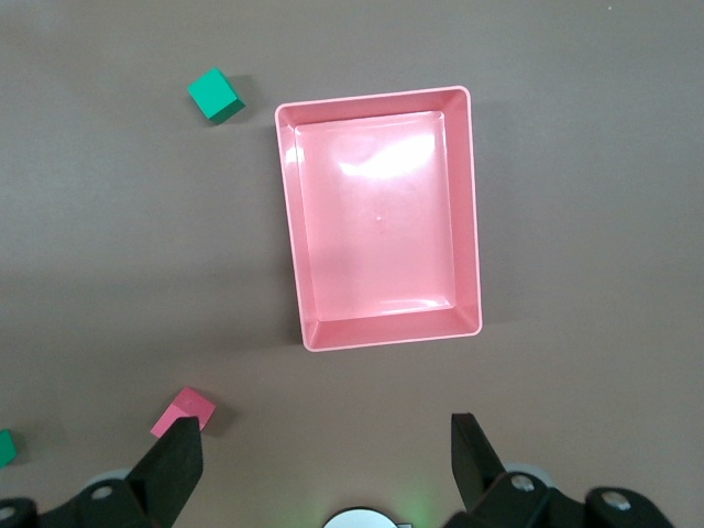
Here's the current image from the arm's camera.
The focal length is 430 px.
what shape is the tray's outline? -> rectangle with rounded corners
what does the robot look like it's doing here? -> It looks like it's going to pick up small blocks, probably to put them in the empty tray.
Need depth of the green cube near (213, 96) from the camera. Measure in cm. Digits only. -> 56.2
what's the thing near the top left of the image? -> It's a small green block.
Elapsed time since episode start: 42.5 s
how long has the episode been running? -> The episode has been running for 42.5 s.
